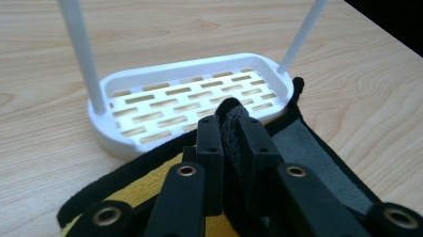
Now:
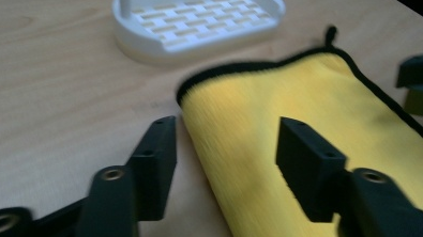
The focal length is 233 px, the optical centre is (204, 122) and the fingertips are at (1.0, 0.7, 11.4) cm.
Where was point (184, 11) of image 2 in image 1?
[177, 92]
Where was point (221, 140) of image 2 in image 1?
out of view
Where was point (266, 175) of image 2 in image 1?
out of view
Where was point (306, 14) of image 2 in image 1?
[323, 87]
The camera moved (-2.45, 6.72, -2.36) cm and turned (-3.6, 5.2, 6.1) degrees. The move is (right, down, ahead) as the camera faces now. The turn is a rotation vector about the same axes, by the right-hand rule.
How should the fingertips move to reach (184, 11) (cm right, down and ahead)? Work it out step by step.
Same point in image 1: (177, 92)
Lens distortion: small
Without the rotation = (177, 92) rotated by (3.6, -5.2, -6.1) degrees = (151, 81)
Disparity in y = 81 - 11 = 70 px
Pixels from centre = 81 - 122 = -41 px
Depth = (focal length * move down - pixels from centre * move ahead) / disparity = (233 * 6.72 - (-41) * (-2.36)) / 70 = (1565.76 - 96.76) / 70 = 1469 / 70 = 21.0 cm
Right of the camera = (x - centre x) * depth / focal length = (184 - 204) * 21.0 / 233 = -1.8 cm
Down from the camera = (y - centre y) * depth / focal length = (11 - 122) * 21.0 / 233 = -10.0 cm
From the fingertips = (right, down, depth) - fingertips = (-1.8, -10.0, 21.0) - (1.0, 0.7, 11.4) = (-2.8, -10.7, 9.6) cm
Between the fingers? no
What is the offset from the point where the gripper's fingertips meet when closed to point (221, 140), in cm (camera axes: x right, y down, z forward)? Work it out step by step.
Same point in image 1: out of view, so can't triangulate
Depth ~ 12.9 cm
Right of the camera = (x - centre x) * depth / focal length = (221 - 204) * 12.9 / 233 = 0.9 cm
Down from the camera = (y - centre y) * depth / focal length = (140 - 122) * 12.9 / 233 = 1.0 cm
From the fingertips = (right, down, depth) - fingertips = (0.9, 1.0, 12.9) - (1.0, 0.7, 11.4) = (-0.1, 0.3, 1.5) cm
Between the fingers? maybe
